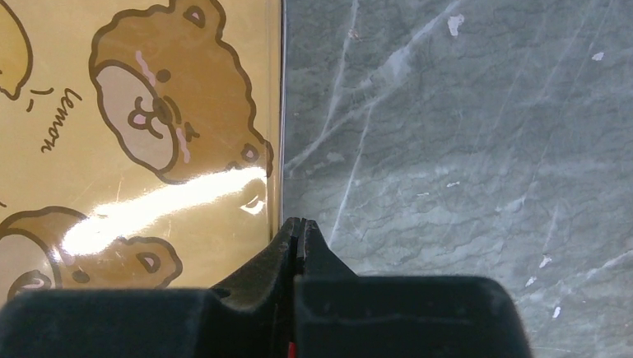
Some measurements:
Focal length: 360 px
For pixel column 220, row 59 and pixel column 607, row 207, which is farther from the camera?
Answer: Pixel column 607, row 207.
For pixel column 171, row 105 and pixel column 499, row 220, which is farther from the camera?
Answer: Pixel column 499, row 220.
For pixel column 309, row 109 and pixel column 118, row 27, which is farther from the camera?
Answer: Pixel column 309, row 109.
